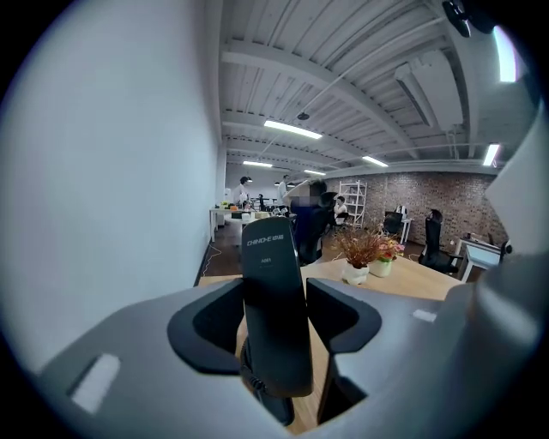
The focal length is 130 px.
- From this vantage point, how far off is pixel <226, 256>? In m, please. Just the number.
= 2.22
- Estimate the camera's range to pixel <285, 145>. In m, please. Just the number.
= 4.42
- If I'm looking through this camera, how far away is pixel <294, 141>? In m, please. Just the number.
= 4.02
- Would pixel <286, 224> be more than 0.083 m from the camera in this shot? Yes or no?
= yes
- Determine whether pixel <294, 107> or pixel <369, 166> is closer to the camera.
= pixel <294, 107>
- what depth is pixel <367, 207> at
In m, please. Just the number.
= 4.90
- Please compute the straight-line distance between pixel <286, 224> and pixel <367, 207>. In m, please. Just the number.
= 6.28
